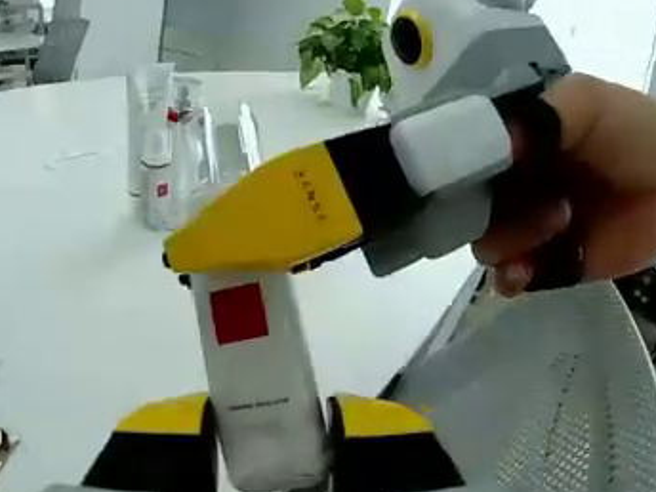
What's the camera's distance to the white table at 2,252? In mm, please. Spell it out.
three hundred twenty-seven millimetres
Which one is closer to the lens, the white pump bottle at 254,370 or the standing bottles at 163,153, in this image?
the white pump bottle
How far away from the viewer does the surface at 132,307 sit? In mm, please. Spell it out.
three hundred thirty-three millimetres
